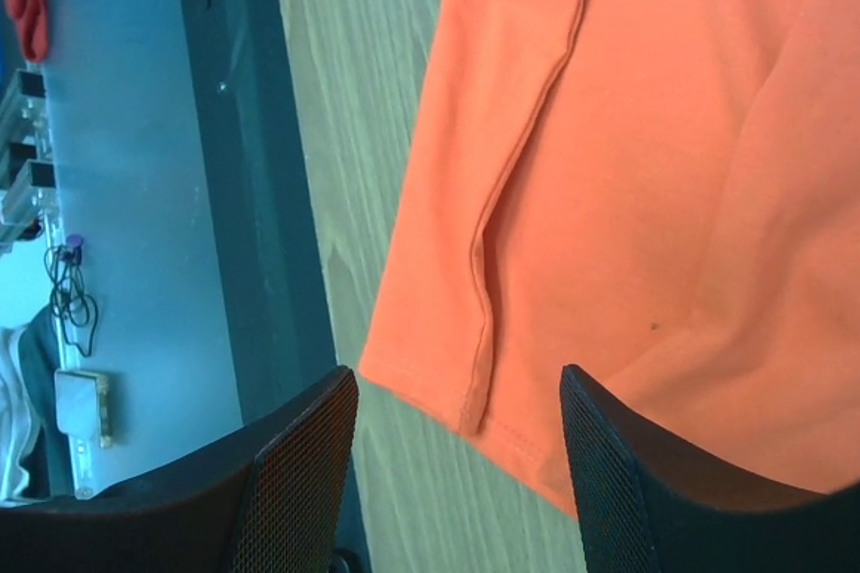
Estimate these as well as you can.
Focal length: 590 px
The approach-axis offset between the TCP and the cloth seen at (675, 190) is 3.3 in.
Relative to the end effector, the cloth seen at (675, 190) falls on the right.
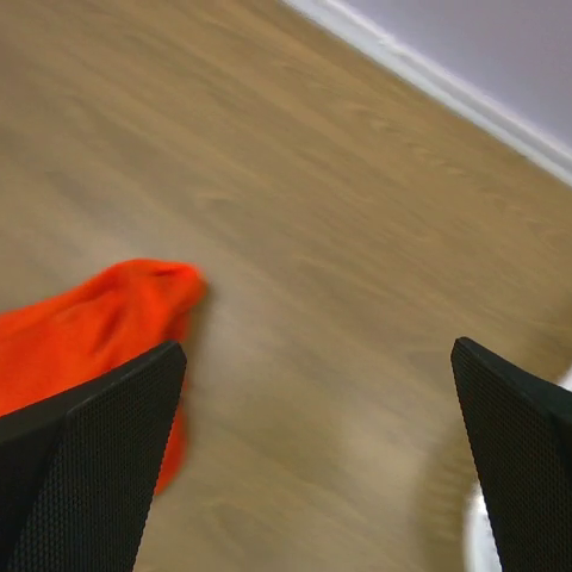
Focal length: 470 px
The approach-axis offset between the TCP and the fabric seen at (35, 352) is 4.4 in.
Relative to the end effector, the fabric seen at (35, 352) falls on the left.
